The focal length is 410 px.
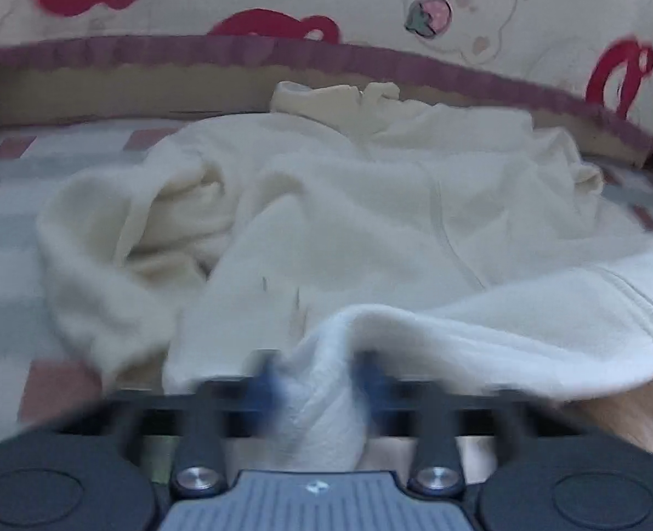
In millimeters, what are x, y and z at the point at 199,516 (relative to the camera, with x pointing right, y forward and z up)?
(-21, 56, -40)

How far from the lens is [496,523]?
0.052 meters

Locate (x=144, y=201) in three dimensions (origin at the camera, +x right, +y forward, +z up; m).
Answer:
(-0.141, 0.298, 0.051)

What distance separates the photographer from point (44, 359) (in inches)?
10.55

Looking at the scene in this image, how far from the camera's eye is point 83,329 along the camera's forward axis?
25.8 cm

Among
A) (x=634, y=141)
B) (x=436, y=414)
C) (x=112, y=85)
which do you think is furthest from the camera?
(x=634, y=141)

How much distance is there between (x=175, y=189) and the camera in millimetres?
329

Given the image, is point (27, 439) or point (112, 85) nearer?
point (27, 439)

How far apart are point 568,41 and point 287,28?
0.474 metres

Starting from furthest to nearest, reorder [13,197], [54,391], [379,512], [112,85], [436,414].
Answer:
1. [112,85]
2. [13,197]
3. [54,391]
4. [436,414]
5. [379,512]

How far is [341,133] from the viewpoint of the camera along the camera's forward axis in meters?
0.505

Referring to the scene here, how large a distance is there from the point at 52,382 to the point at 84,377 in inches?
1.15

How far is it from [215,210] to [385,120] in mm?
300

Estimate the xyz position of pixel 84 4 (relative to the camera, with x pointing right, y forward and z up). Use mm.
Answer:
(-343, 426, 382)

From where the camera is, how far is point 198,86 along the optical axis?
55.6cm

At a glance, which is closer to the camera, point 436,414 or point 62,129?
point 436,414

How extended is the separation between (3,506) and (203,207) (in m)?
0.308

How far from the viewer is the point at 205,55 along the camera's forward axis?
1.718 ft

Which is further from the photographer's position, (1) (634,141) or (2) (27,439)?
(1) (634,141)

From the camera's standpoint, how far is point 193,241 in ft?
1.071

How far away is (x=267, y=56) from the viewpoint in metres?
0.540

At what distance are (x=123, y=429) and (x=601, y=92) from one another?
0.853 metres
